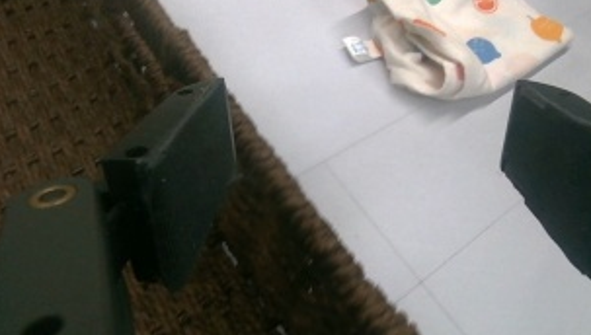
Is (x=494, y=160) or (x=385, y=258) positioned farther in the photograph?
(x=494, y=160)

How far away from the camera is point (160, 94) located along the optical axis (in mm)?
213

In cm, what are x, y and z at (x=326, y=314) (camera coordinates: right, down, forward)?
(1.0, 4.5, 13.0)

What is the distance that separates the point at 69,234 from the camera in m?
0.069

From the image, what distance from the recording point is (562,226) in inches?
3.35

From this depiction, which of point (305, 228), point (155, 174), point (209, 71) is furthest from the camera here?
point (209, 71)

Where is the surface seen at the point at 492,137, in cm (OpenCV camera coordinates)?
(13.8, -2.1, 28.3)

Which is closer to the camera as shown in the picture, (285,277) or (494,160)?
(285,277)

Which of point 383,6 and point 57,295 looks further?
point 383,6

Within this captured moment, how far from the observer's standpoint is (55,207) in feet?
0.248

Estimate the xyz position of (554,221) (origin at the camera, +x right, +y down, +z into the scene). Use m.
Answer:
(0.057, 0.012, 0.088)

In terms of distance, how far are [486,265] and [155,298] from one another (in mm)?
178

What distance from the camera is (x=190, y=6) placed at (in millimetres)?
337

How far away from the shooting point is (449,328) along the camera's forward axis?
0.218 meters

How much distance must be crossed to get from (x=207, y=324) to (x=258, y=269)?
0.044m

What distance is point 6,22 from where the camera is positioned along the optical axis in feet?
1.012

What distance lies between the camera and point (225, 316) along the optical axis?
0.213 m

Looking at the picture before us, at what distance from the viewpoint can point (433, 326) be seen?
218mm

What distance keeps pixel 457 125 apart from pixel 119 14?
0.725 ft

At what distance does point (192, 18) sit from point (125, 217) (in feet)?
0.925

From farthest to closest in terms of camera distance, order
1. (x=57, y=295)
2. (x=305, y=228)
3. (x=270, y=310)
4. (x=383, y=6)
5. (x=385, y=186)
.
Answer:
(x=383, y=6), (x=385, y=186), (x=270, y=310), (x=305, y=228), (x=57, y=295)

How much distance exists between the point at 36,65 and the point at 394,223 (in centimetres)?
25.3

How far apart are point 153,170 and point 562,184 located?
82mm
